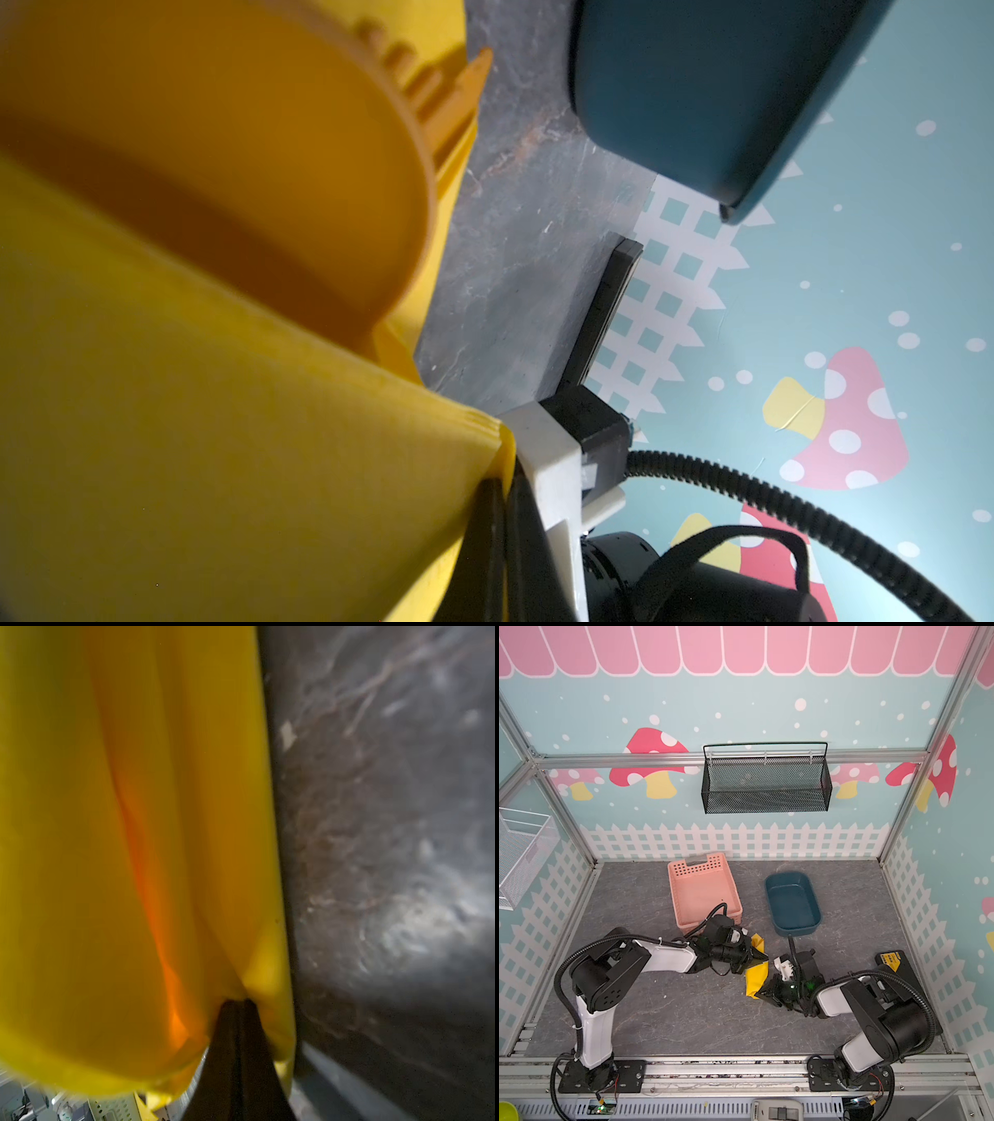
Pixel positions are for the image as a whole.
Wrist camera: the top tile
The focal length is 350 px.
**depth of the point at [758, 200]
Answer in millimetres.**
92 mm.

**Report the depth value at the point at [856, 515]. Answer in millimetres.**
472 mm.

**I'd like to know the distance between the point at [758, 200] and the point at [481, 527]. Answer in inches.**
4.0 in.

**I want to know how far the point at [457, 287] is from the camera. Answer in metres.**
0.110 m.

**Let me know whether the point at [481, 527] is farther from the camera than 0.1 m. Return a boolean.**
False

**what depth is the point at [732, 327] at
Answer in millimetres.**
501 mm.

